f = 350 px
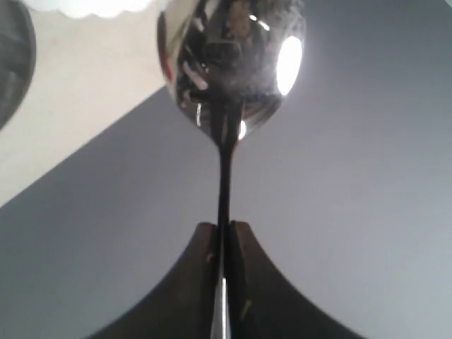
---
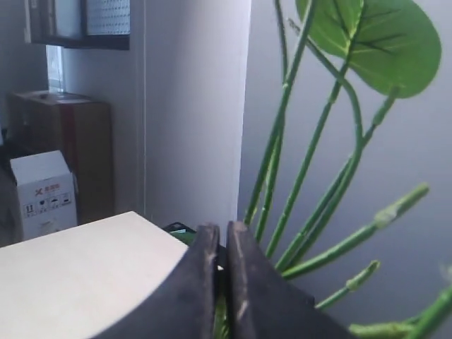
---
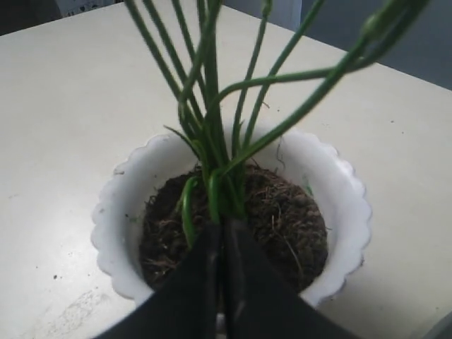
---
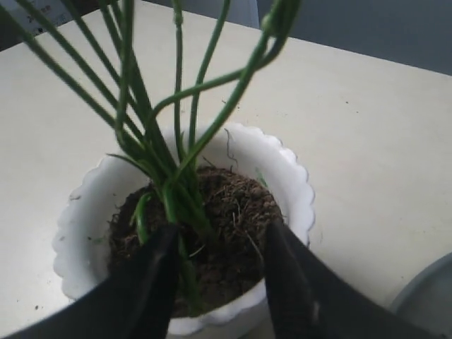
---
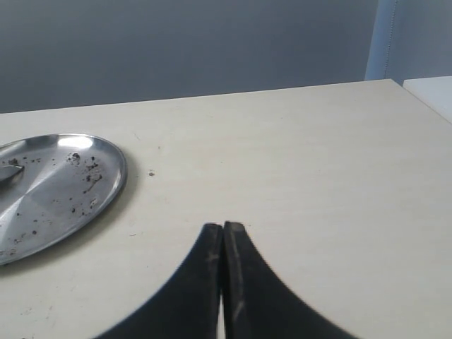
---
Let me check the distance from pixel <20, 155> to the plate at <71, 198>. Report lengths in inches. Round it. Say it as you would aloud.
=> six inches
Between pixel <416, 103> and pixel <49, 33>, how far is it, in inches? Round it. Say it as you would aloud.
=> thirty inches
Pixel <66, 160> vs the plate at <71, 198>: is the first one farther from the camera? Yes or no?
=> yes
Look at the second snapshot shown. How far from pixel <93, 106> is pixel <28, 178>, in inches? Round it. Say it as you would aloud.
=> eighteen inches
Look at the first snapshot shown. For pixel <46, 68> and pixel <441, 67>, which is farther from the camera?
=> pixel <441, 67>
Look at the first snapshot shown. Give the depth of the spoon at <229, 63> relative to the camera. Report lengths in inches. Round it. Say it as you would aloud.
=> four inches
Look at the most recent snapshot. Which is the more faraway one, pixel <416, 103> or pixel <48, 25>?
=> pixel <48, 25>
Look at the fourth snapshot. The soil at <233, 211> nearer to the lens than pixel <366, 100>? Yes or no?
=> yes
